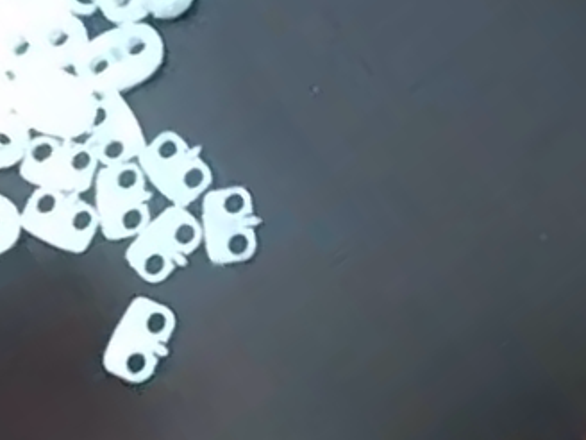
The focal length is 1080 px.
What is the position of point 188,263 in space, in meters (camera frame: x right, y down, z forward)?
(-0.025, 0.010, 0.272)

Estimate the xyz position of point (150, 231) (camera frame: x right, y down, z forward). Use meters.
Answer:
(-0.035, 0.003, 0.275)

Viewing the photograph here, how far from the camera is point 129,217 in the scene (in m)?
0.277

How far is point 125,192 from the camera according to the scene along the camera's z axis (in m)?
0.278

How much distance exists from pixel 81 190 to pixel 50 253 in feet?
0.055

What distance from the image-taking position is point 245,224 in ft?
0.891

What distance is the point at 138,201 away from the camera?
27.7 centimetres

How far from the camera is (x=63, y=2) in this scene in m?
0.288

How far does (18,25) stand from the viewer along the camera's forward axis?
28.6cm

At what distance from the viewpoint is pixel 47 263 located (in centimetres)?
27.8

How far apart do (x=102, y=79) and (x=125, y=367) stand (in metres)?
0.072

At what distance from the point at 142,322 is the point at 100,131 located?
5.0 centimetres

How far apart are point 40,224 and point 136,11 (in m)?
0.059

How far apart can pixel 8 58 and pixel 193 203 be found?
0.201ft

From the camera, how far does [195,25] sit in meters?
0.287

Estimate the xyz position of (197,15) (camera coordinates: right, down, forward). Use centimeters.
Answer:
(-2.5, -5.4, 28.7)

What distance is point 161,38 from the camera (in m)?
0.284

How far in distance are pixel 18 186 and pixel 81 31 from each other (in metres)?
0.043
